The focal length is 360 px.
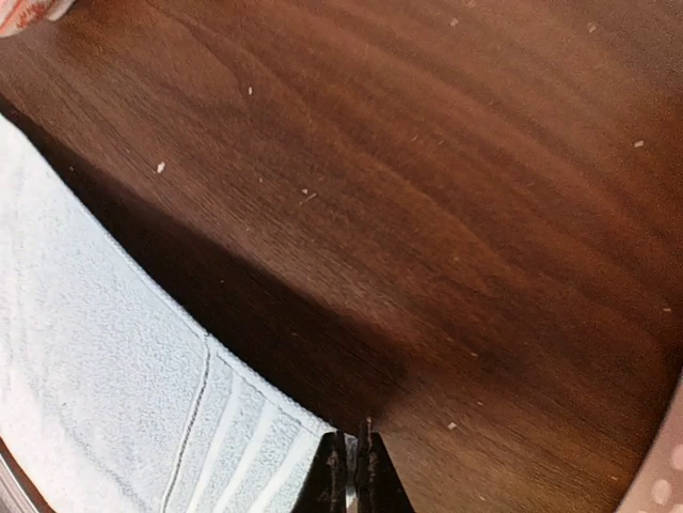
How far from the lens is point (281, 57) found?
129 millimetres

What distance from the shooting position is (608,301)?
0.331 feet

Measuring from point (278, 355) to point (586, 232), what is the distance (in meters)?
0.12

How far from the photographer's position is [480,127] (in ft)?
0.36

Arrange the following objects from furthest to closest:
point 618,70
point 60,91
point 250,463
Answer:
point 60,91, point 250,463, point 618,70

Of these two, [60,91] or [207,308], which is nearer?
[207,308]

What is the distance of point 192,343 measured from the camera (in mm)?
141

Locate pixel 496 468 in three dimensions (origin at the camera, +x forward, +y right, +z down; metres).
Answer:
(0.112, 0.056, 0.080)

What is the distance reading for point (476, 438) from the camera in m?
0.11

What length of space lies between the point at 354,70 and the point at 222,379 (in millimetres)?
132

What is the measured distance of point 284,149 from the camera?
0.423 ft

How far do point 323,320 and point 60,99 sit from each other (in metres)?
0.22

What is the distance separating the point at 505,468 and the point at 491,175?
0.351ft

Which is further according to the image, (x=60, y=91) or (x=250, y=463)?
(x=60, y=91)

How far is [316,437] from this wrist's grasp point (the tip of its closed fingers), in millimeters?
41

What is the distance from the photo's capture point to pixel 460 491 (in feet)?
0.38

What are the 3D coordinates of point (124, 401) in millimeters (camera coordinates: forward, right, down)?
(155, -117, 77)

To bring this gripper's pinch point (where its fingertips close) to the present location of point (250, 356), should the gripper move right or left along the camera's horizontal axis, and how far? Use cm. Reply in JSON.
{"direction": "left", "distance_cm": 4.0}

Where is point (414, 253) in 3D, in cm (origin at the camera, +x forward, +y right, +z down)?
(11.8, 2.2, 0.0)

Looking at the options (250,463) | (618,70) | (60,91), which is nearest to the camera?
(618,70)

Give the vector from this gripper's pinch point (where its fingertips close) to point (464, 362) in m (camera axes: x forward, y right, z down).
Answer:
(0.023, 0.038, -0.018)

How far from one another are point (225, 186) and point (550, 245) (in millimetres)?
121

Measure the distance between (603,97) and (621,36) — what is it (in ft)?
0.10

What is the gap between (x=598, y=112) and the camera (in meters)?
0.10

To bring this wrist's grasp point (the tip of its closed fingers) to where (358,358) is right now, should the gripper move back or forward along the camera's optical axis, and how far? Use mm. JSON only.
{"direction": "forward", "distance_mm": 32}

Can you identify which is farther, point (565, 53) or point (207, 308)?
point (207, 308)

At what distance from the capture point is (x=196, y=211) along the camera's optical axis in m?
0.14
